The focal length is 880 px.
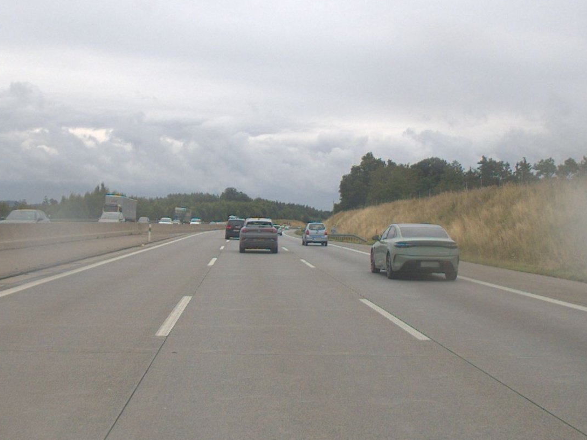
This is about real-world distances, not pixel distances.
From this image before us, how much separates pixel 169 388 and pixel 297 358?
7.14ft

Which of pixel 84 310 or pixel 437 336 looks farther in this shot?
pixel 84 310

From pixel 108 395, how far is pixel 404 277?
16070 millimetres

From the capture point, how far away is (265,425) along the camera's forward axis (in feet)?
21.4

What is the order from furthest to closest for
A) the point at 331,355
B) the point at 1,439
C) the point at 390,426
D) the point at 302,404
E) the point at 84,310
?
the point at 84,310 → the point at 331,355 → the point at 302,404 → the point at 390,426 → the point at 1,439

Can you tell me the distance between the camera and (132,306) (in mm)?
15152

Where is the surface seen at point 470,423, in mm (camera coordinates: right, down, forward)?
(1360, 1494, 6884)

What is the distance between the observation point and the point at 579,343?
37.7 feet

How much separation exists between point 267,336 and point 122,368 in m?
2.99

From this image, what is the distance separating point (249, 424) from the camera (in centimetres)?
657

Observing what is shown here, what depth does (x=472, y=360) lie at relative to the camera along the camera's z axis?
9.98 metres

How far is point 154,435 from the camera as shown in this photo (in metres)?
6.25

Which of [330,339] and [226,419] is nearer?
[226,419]

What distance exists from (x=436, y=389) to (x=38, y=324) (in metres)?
6.54

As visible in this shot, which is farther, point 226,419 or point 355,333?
point 355,333

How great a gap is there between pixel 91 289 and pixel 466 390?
1188 centimetres

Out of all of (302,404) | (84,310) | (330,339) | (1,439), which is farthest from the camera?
(84,310)

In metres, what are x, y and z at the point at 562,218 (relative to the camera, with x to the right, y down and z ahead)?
(12.53, -0.09, 41.98)

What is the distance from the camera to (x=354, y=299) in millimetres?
17255

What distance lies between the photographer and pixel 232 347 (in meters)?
10.6

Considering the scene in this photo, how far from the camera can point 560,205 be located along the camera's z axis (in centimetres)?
4447

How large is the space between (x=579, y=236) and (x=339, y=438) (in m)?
32.8

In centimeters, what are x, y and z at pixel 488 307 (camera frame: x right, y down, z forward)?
(348, 150, 1603)
